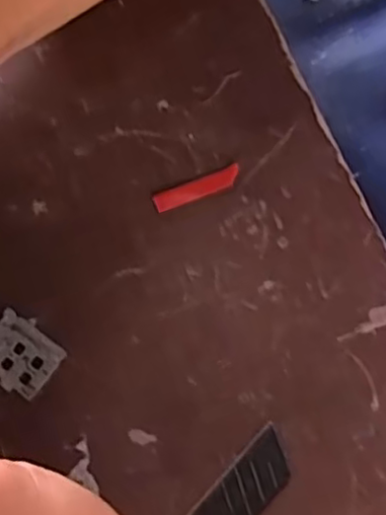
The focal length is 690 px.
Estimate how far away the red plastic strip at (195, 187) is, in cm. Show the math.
Opposite edges: (154, 205), (239, 172)
Physical size ≈ 3.7 cm
Size in the image = √((239 − 154)² + (205 − 172)²) = 91 px
Distance = focal length × physical size ÷ size in the image = 690 × 3.7 ÷ 91 = 28.1 cm
